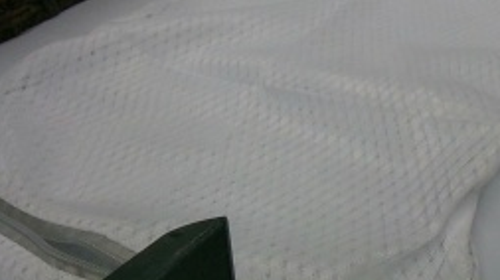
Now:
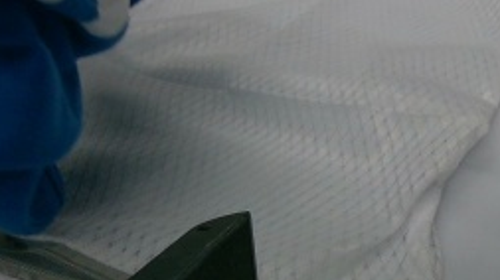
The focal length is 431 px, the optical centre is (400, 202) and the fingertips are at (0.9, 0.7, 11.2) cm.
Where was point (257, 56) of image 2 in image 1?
[292, 53]
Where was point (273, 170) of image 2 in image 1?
[309, 170]
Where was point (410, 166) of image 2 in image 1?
[448, 172]
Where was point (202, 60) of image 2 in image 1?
[237, 55]
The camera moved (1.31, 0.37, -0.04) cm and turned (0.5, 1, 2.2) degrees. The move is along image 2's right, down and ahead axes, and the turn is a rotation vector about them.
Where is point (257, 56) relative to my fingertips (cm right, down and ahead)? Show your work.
Same point in image 1: (292, 53)
Lens distortion: small
With the camera's turn undone = (292, 53) rotated by (-0.5, -1, -2.2) degrees = (279, 61)
Disparity in x = 279 − 257 = 22 px
Pixels from centre = 279 − 400 = -121 px
Depth = (focal length × move right − pixels from centre × move ahead) ÷ disparity = (431 × 1.31 − (-121) × (-0.04)) ÷ 22 = (564.61 − 4.84) ÷ 22 = 559.77 ÷ 22 = 25.4 cm
Right of the camera = (x − centre x) × depth ÷ focal length = (257 − 400) × 25.4 ÷ 431 = -8.4 cm
Down from the camera = (y − centre y) × depth ÷ focal length = (56 − 202) × 25.4 ÷ 431 = -8.6 cm
From the fingertips = (right, down, depth) − fingertips = (-8.4, -8.6, 25.4) − (0.9, 0.7, 11.2) = (-9.3, -9.3, 14.2) cm
Between the fingers? no
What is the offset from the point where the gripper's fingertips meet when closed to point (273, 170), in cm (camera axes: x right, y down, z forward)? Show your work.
Same point in image 1: (309, 170)
Lens distortion: small
With the camera's turn undone = (309, 170) rotated by (-0.5, -1, -2.2) degrees = (300, 177)
Disparity in x = 300 − 273 = 27 px
Pixels from centre = 300 − 400 = -100 px
Depth = (focal length × move right − pixels from centre × move ahead) ÷ disparity = (431 × 1.31 − (-100) × (-0.04)) ÷ 27 = (564.61 − 4) ÷ 27 = 560.61 ÷ 27 = 20.8 cm
Right of the camera = (x − centre x) × depth ÷ focal length = (273 − 400) × 20.8 ÷ 431 = -6.1 cm
Down from the camera = (y − centre y) × depth ÷ focal length = (170 − 202) × 20.8 ÷ 431 = -1.5 cm
From the fingertips = (right, down, depth) − fingertips = (-6.1, -1.5, 20.8) − (0.9, 0.7, 11.2) = (-7.0, -2.2, 9.6) cm
Between the fingers? no
